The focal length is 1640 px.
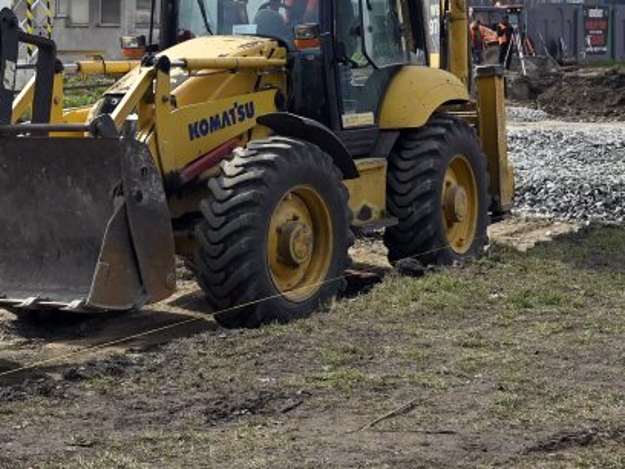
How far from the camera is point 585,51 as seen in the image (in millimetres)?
57541

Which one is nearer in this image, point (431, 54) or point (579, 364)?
point (579, 364)

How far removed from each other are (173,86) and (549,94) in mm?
25278

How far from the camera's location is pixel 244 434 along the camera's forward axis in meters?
6.79

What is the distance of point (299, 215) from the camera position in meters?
9.86

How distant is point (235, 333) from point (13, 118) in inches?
93.8

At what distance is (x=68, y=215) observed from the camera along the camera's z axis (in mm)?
8950

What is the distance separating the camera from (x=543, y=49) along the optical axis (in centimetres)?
5163

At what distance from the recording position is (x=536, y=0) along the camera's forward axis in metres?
60.7

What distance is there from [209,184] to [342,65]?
66.6 inches

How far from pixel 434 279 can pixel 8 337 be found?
2688 mm

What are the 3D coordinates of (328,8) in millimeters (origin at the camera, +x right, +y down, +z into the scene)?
(105, -1473, 10649)

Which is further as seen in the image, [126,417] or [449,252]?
[449,252]

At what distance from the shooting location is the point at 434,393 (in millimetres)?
7447

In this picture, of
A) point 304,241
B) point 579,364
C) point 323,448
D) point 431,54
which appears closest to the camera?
point 323,448

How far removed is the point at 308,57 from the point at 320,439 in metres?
4.50

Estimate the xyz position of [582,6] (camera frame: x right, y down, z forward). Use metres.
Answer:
(9.58, -8.06, 57.73)

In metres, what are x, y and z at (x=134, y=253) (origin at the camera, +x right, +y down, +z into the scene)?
(-0.93, 0.10, 8.56)

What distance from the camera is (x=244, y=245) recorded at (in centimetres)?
922

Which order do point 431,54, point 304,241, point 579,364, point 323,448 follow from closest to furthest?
point 323,448 → point 579,364 → point 304,241 → point 431,54

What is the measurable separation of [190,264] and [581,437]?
346 cm

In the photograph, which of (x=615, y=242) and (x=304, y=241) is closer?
(x=304, y=241)

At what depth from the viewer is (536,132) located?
23204 mm
